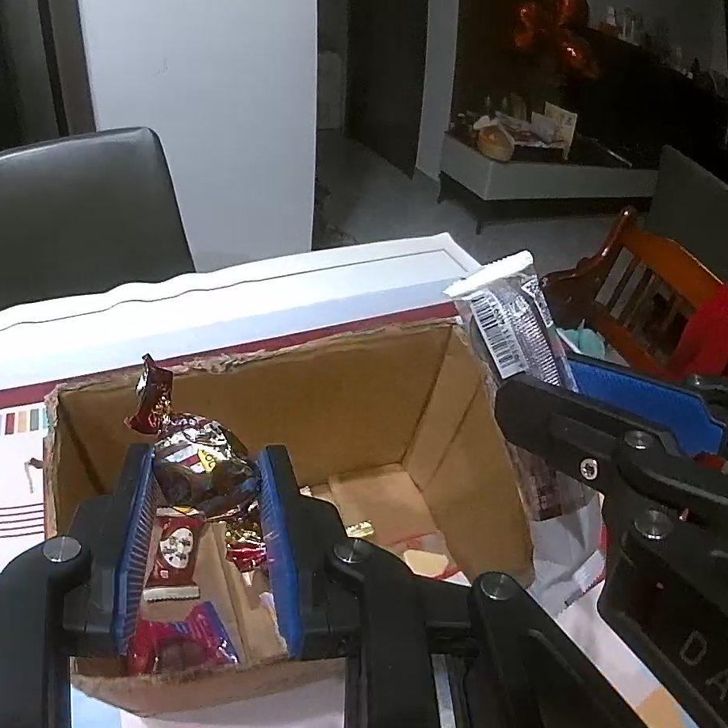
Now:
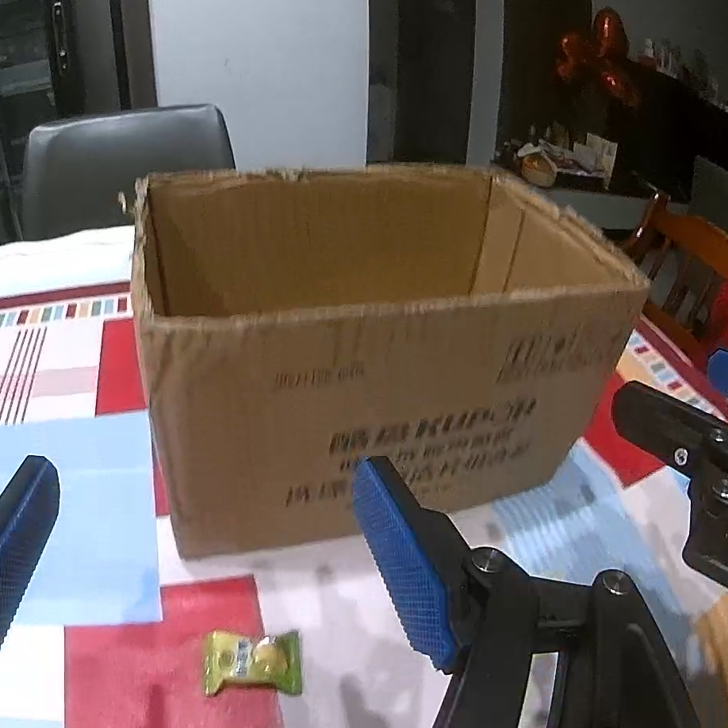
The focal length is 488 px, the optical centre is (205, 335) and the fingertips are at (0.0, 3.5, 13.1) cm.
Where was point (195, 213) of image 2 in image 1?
[117, 412]
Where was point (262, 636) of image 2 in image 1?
out of view
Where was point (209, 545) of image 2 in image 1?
[161, 704]
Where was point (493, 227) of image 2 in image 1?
[439, 399]
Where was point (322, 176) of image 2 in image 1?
[253, 363]
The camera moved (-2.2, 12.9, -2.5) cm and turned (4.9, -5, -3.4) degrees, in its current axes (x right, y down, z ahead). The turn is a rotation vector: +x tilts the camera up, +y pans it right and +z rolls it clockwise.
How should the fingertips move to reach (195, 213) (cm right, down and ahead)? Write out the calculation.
Same point in image 1: (117, 412)
Lens distortion: small
Corrected for the turn = (117, 412) rotated by (-4.9, 5, 3.4) degrees = (154, 450)
Shift in y = 450 - 213 = 237 px
Pixels from centre = 450 - 335 = 115 px
Depth = (focal length * move down - pixels from centre * move ahead) / shift = (488 * 12.9 - 115 * (-2.5)) / 237 = (6295.2 - (-287.5)) / 237 = 6582.7 / 237 = 27.8 cm
Right of the camera ~ -0.6 cm
Down from the camera ~ -7.1 cm
Offset = (right, down, depth) - fingertips = (-0.6, -7.1, 27.8) - (0.0, 3.5, 13.1) = (-0.6, -10.6, 14.7) cm
If I closed now, would that point be between the fingertips? no
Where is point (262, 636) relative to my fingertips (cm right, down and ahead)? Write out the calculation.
Same point in image 1: out of view, so can't triangulate
Depth ~ 19.5 cm
Right of the camera ~ 2.6 cm
Down from the camera ~ 14.0 cm
Offset = (right, down, depth) - fingertips = (2.6, 14.0, 19.5) - (0.0, 3.5, 13.1) = (2.6, 10.5, 6.4) cm
If I closed now, would that point be between the fingertips? no
